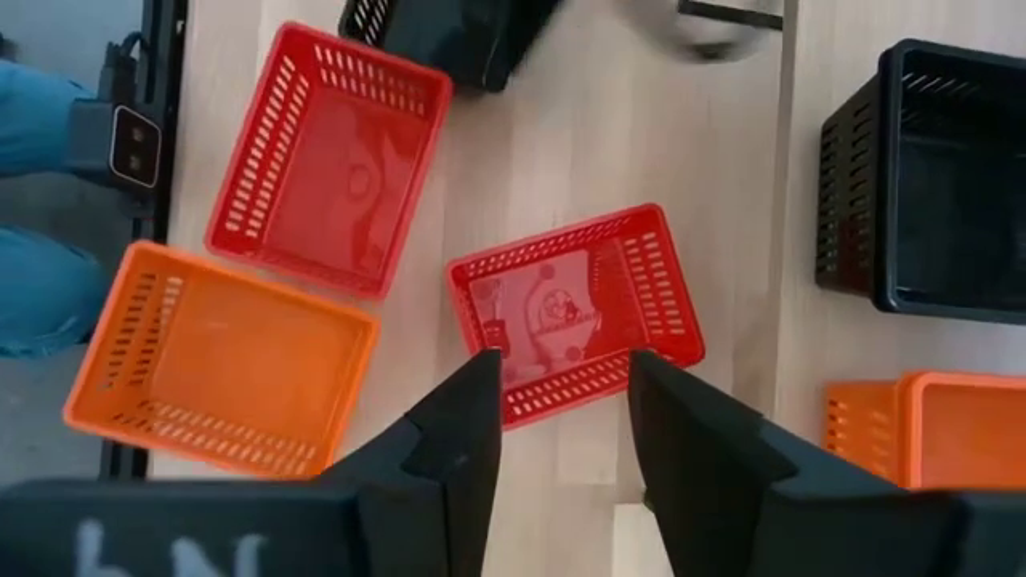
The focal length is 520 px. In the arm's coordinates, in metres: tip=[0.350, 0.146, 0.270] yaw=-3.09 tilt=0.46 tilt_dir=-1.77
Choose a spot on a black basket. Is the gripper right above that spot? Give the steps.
Black basket: at (920, 231)
Going straight down, the gripper lands at: (480, 346)
Error right in the picture ≈ 0.218 m
Error up in the picture ≈ 0.061 m
Picture right, in the arm's axes = (cos(yaw), sin(yaw)) = (cos(-3.09), sin(-3.09)) = (-0.999, -0.052)
Picture up, in the arm's axes = (-sin(yaw), cos(yaw)) = (0.052, -0.999)
Move = error right · picture right + error up · picture up = 0.218 · (-0.999, -0.052) + 0.061 · (0.052, -0.999) = (-0.215, -0.072) m
New position = tip + move = (0.350, 0.146) + (-0.215, -0.072) = (0.135, 0.074) m
Length of the move = √((-0.215)² + (-0.072)²) = 0.227 m
Lined up (within 0.02 m)? 0.227 ≥ 0.02, so no
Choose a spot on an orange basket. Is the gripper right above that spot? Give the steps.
Orange basket: at (222, 369)
Going straight down, the gripper lands at: (480, 346)
Error right in the picture ≈ -0.179 m
Error up in the picture ≈ -0.016 m
Picture right, in the arm's axes = (cos(yaw), sin(yaw)) = (cos(-3.09), sin(-3.09)) = (-0.999, -0.052)
Picture up, in the arm's axes = (-sin(yaw), cos(yaw)) = (0.052, -0.999)
Move = error right · picture right + error up · picture up = -0.179 · (-0.999, -0.052) + (-0.016) · (0.052, -0.999) = (0.178, 0.025) m
New position = tip + move = (0.350, 0.146) + (0.178, 0.025) = (0.528, 0.171) m
Length of the move = √(0.178² + 0.025²) = 0.180 m
Lined up (within 0.02 m)? 0.180 ≥ 0.02, so no
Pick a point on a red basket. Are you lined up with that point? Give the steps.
Red basket: at (315, 209)
Going straight down, the gripper lands at: (480, 346)
Error right in the picture ≈ -0.118 m
Error up in the picture ≈ 0.097 m
Picture right, in the arm's axes = (cos(yaw), sin(yaw)) = (cos(-3.09), sin(-3.09)) = (-0.999, -0.052)
Picture up, in the arm's axes = (-sin(yaw), cos(yaw)) = (0.052, -0.999)
Move = error right · picture right + error up · picture up = -0.118 · (-0.999, -0.052) + 0.097 · (0.052, -0.999) = (0.123, -0.091) m
New position = tip + move = (0.350, 0.146) + (0.123, -0.091) = (0.473, 0.055) m
Length of the move = √(0.123² + (-0.091)²) = 0.153 m
Lined up (within 0.02 m)? 0.153 ≥ 0.02, so no
